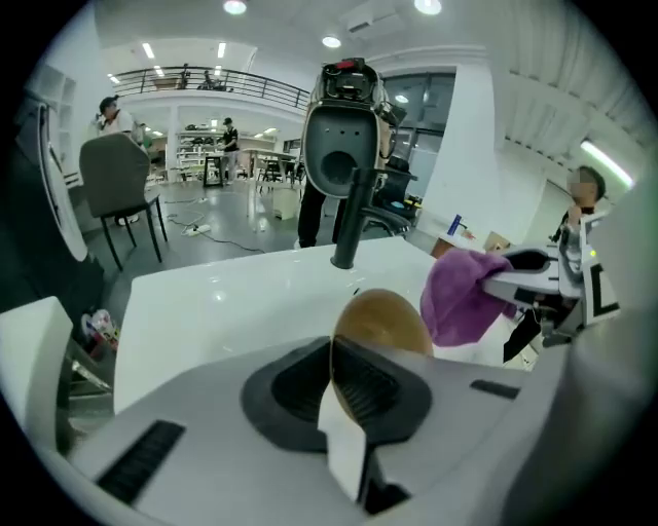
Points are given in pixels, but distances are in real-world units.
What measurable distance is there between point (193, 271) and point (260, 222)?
1.480m

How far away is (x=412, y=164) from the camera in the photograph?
2.959m

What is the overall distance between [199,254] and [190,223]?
59.9 cm

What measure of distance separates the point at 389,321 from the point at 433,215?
331.4 cm

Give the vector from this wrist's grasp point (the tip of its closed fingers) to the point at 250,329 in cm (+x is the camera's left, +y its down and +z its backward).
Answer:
(9.5, 2.5, -4.1)

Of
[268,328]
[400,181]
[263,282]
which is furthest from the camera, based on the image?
[400,181]

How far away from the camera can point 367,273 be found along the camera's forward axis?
29.3 centimetres

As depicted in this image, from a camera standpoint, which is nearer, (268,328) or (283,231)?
(268,328)

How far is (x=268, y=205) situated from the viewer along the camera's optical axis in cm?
200.3

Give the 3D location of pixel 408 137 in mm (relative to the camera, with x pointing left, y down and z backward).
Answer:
(-1843, -2814, -2800)

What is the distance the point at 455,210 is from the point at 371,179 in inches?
125.05

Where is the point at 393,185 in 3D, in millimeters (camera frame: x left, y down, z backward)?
(-842, -959, -1835)

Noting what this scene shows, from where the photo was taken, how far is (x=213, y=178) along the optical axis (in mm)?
2583

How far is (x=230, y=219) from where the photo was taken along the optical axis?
1418 mm

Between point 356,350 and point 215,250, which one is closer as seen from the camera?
point 356,350

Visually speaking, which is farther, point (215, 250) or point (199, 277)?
point (215, 250)

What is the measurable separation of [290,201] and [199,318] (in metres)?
1.617

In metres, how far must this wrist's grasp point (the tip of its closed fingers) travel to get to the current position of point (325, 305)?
0.100

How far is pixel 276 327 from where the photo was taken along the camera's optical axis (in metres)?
0.163

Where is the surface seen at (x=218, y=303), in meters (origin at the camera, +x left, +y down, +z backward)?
(0.134, 0.055, -0.160)

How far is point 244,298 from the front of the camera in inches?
7.03

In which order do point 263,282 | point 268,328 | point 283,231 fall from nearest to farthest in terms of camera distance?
point 268,328 < point 263,282 < point 283,231

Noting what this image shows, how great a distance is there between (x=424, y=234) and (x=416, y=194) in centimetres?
109.2

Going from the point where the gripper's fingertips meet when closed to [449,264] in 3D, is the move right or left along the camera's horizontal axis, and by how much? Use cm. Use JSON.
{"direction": "right", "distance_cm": 13.0}

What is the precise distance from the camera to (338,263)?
11.23 inches

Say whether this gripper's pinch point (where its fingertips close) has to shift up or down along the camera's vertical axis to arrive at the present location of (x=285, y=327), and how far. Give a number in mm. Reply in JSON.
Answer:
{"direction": "down", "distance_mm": 27}

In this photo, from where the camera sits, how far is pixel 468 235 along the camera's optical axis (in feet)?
7.057
